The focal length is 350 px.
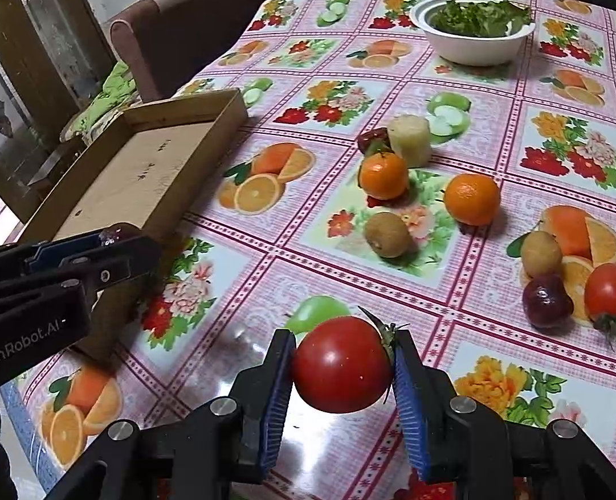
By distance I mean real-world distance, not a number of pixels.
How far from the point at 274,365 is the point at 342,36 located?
0.505 metres

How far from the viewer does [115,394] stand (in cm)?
20.0

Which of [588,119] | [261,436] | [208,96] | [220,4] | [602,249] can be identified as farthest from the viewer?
[220,4]

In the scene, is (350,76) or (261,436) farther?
(350,76)

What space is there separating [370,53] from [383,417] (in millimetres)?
426

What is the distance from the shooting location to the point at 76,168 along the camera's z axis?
36.6 centimetres

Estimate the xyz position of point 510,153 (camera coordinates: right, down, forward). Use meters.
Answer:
(0.161, -0.078, 0.239)

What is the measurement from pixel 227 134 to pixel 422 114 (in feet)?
0.634

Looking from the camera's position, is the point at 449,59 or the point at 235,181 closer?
the point at 235,181

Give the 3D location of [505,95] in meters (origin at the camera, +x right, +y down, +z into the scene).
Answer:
(0.193, -0.155, 0.284)

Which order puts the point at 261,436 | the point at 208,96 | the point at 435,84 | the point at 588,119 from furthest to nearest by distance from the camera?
1. the point at 208,96
2. the point at 435,84
3. the point at 588,119
4. the point at 261,436

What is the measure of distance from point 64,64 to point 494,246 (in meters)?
3.579

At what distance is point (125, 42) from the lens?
3.633 feet

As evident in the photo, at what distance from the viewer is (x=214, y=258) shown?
0.255 meters

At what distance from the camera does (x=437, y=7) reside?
0.347 metres

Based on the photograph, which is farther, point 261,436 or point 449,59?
point 449,59

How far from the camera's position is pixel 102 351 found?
214mm

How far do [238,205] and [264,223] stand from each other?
36 millimetres

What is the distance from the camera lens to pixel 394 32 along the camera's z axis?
41.9 centimetres

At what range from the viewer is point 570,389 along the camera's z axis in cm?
13.0

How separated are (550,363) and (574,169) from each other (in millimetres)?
164

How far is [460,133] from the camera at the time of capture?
267 millimetres

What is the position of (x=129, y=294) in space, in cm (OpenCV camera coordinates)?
(-13.4, 3.3, 23.8)
